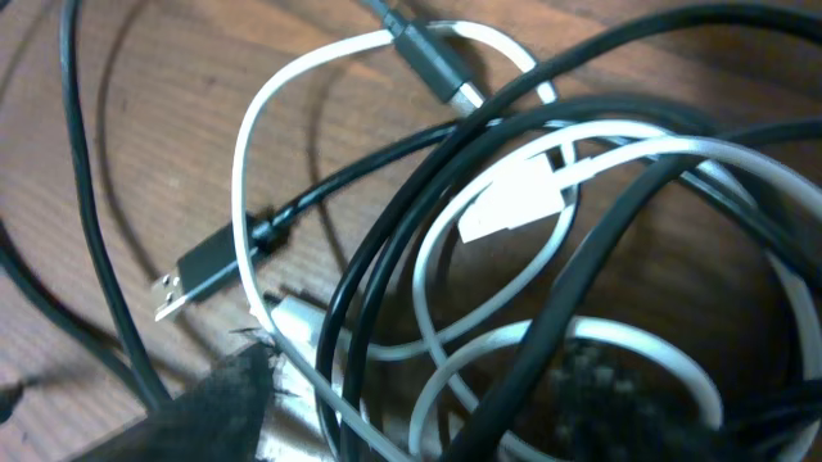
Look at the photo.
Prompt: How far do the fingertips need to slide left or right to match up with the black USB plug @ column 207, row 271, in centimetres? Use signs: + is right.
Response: -6.0

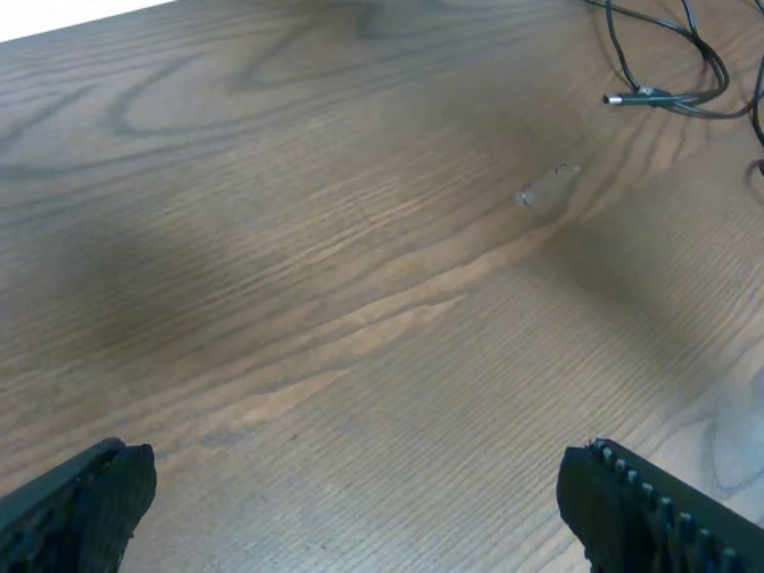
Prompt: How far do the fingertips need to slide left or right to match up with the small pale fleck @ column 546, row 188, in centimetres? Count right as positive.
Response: +16.3

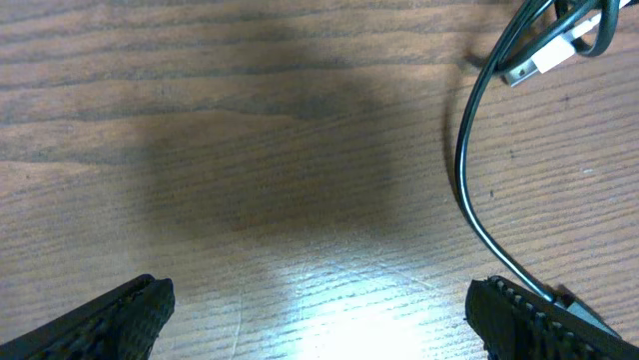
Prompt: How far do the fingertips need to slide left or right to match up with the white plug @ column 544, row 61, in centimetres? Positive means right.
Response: +9.7

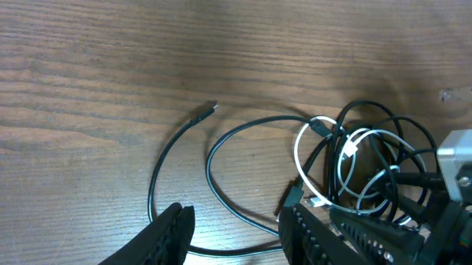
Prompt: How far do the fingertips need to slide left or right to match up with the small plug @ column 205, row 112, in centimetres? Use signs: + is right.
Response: -3.1

